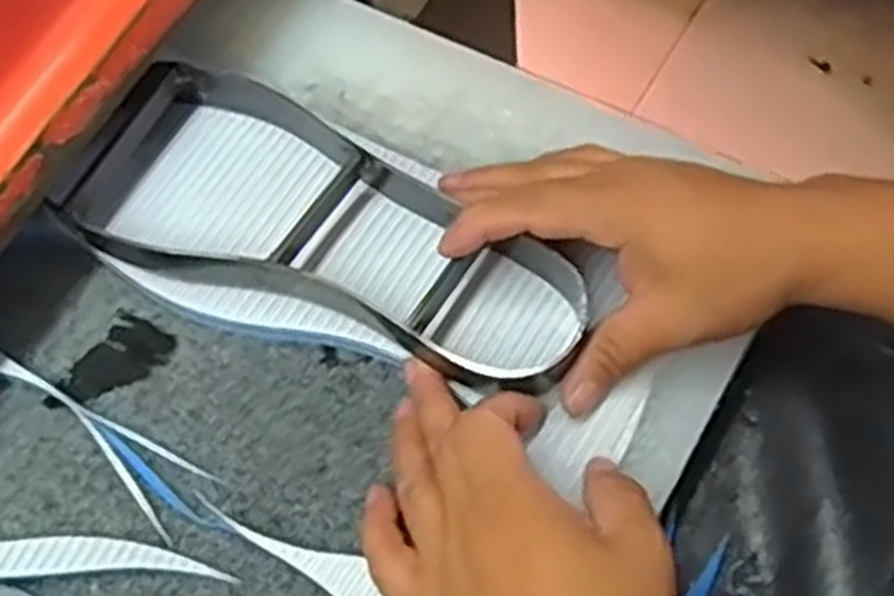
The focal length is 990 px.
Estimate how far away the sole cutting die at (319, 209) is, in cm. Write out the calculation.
Edges: (106, 129), (577, 356)
True size ≈ 23.0 cm
Size in the image = √((577 - 106)² + (356 - 129)²) = 523 px
Depth = focal length × true size / size in the image = 990 × 23.0 / 523 = 43.5 cm
